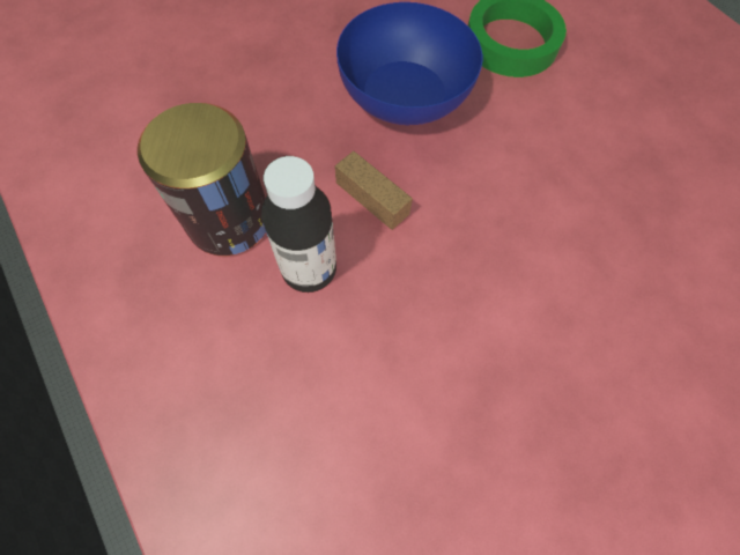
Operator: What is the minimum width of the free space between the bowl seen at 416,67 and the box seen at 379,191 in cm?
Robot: Roughly 4.1 centimeters.
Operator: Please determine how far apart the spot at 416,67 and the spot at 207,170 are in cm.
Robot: Roughly 28.4 centimeters.
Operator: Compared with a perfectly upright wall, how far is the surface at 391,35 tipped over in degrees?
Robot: Roughly 33 deg.
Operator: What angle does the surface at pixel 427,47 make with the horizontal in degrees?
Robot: Roughly 48 deg.
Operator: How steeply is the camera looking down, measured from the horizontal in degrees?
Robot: Roughly 66 deg.
